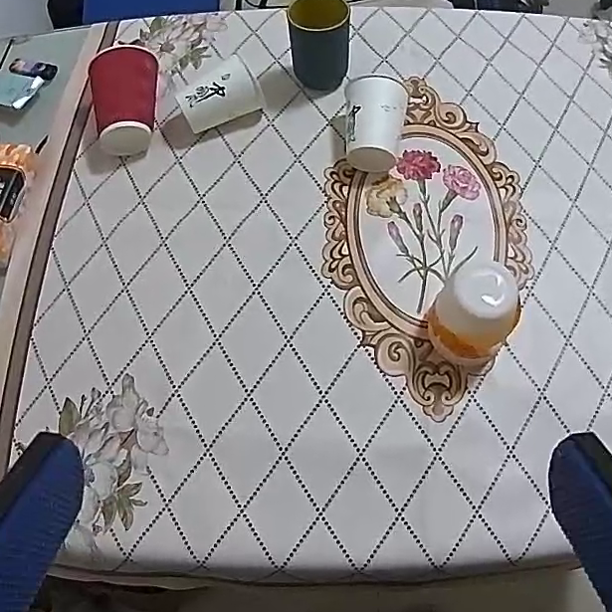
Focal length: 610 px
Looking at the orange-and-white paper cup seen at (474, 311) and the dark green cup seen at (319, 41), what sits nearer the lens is the orange-and-white paper cup.
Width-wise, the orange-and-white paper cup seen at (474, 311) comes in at 3 in.
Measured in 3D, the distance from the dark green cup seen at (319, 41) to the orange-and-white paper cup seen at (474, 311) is 14 in.
